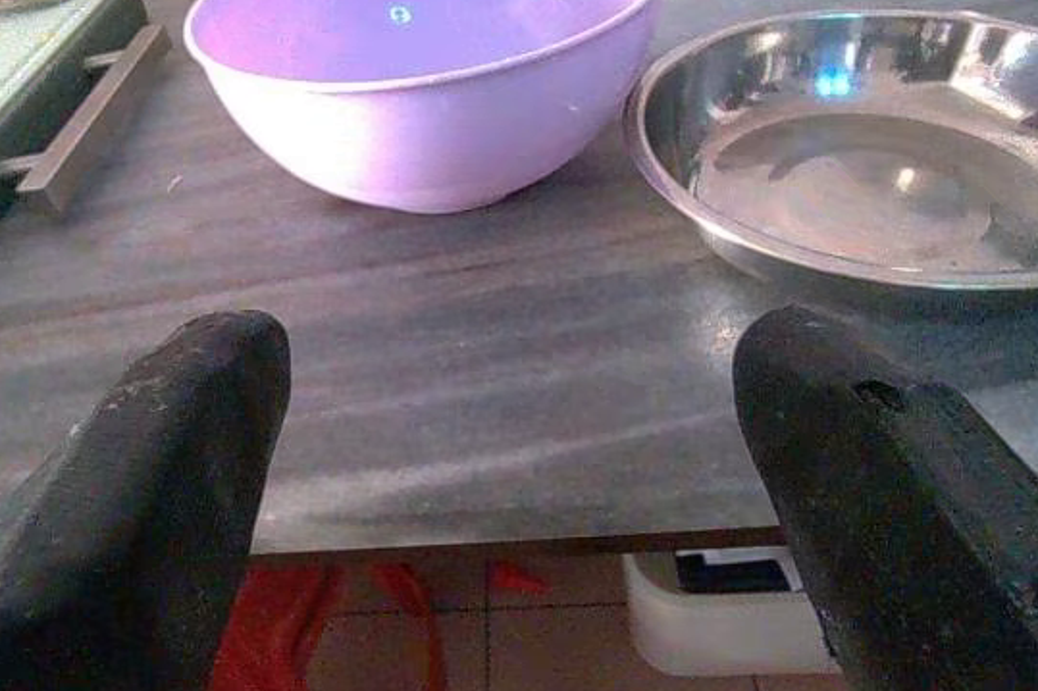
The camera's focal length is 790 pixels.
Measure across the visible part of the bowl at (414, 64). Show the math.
True size: about 11.4 cm
Edge pixels: (218, 97), (655, 24)
Size in pixels = sqrt((655 - 218)^2 + (97 - 24)^2) = 443 px
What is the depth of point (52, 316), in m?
0.23
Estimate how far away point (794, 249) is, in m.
0.17
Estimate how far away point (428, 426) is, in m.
0.18
